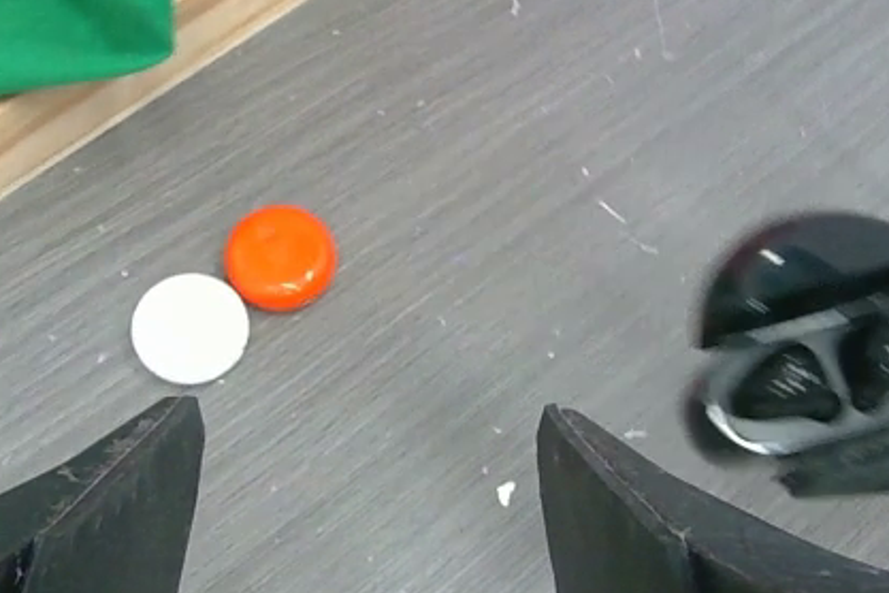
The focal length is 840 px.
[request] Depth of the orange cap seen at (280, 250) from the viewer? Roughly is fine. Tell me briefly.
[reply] Close to 37 cm.
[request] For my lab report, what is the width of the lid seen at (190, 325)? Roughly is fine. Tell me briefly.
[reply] Probably around 5 cm.
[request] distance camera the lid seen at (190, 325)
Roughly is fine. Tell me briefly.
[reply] 36 cm.
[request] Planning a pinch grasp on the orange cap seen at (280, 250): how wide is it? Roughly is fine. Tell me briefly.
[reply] 5 cm, roughly.
